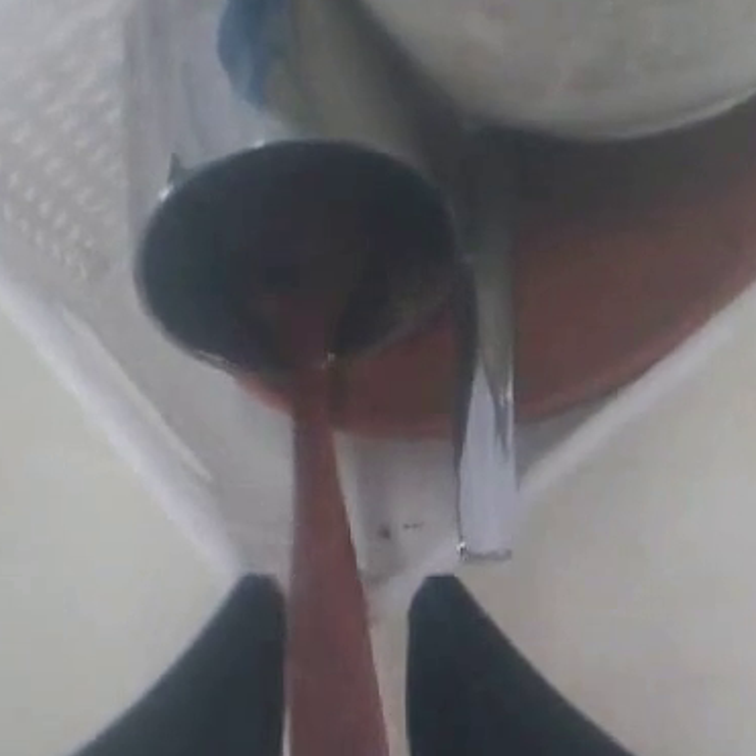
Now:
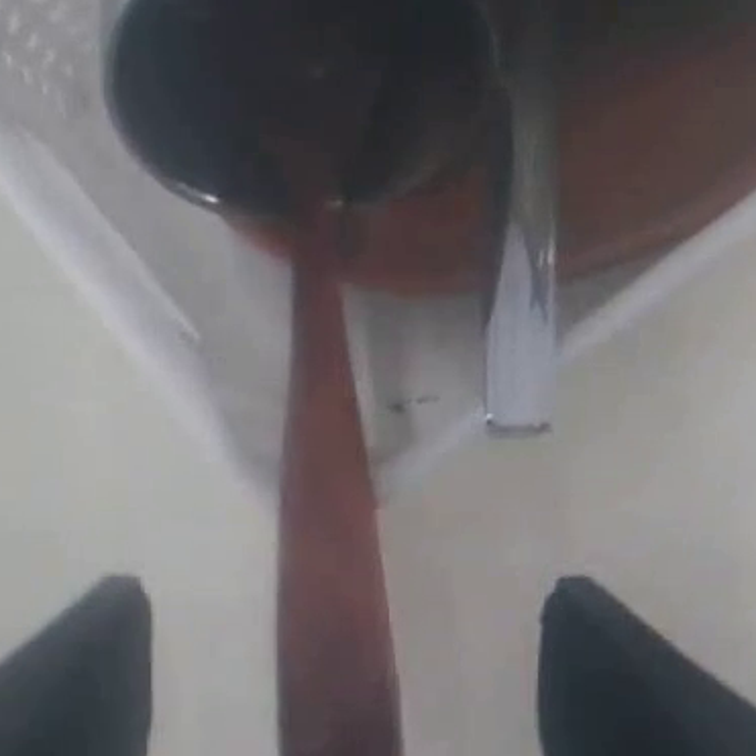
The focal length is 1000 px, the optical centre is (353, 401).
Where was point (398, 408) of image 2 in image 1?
[386, 533]
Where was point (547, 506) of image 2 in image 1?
[521, 618]
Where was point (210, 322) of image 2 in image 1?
[220, 464]
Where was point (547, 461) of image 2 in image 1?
[519, 577]
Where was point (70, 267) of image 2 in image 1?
[96, 419]
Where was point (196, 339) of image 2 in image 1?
[207, 478]
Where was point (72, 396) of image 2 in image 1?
[98, 533]
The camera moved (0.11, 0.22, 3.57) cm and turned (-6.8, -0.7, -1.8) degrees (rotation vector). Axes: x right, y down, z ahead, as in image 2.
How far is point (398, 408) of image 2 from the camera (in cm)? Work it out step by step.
Same point in image 1: (386, 533)
Lens distortion: small
With the camera's turn undone = (386, 533) rotated by (6.8, 0.7, 1.8) degrees = (396, 415)
Parallax in y = 415 - 408 = 7 px, too small to triangulate
Depth by eye ~ 23.8 cm
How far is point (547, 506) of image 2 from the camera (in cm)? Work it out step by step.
Same point in image 1: (521, 618)
Lens distortion: small
With the camera's turn undone = (521, 618) rotated by (6.8, 0.7, 1.8) degrees = (525, 502)
Parallax in x = 525 - 547 = -22 px
Pixels from centre = 525 - 353 = 172 px
Depth = (focal length * move right - pixels from centre * move ahead) / parallax = (1000 * 0.11 - 172 * 3.57) / (-22) = (110 - 614.04) / (-22) = -504.04 / (-22) = 22.9 cm
